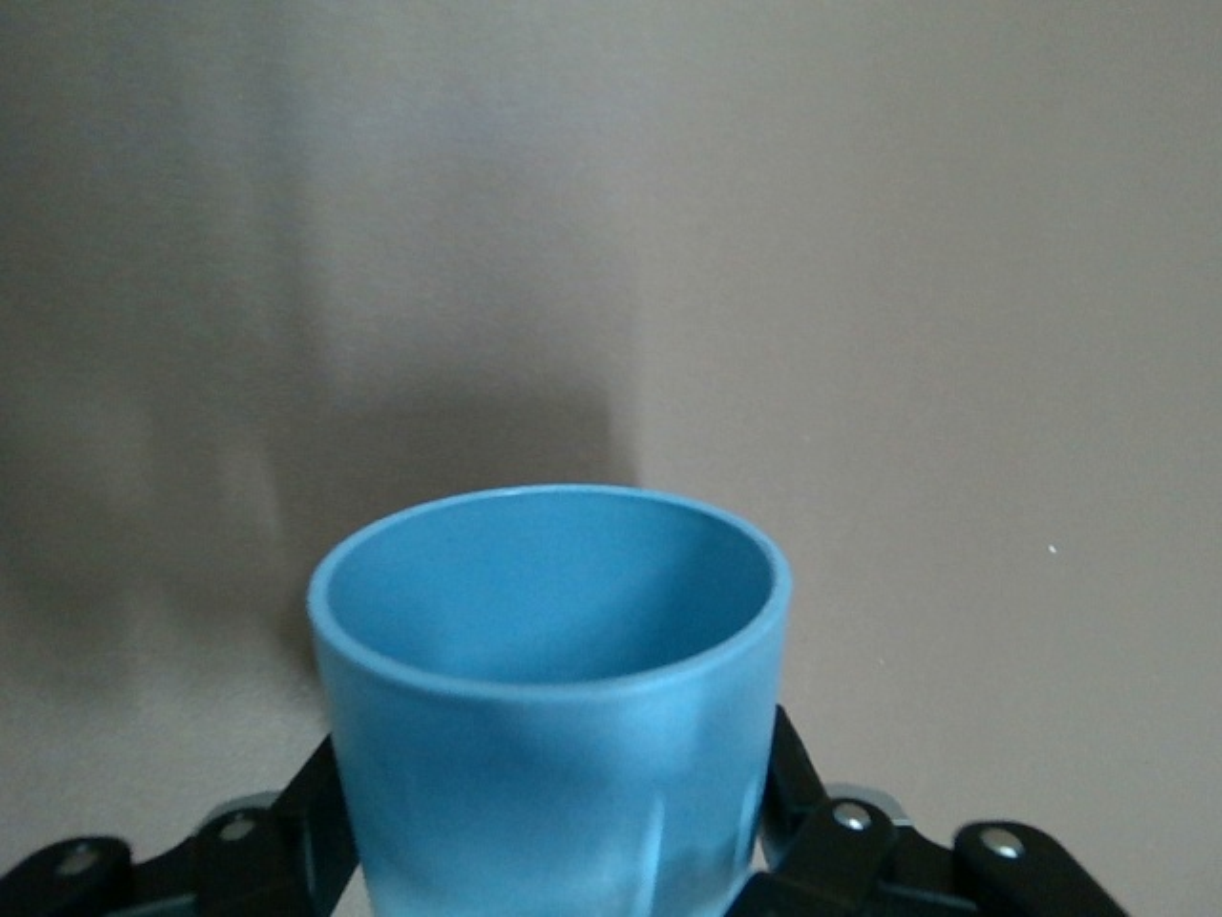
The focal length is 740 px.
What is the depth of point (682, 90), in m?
0.18
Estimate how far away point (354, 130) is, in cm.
15.6
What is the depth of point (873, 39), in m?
0.20
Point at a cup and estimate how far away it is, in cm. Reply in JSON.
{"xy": [548, 660], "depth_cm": 16.6}
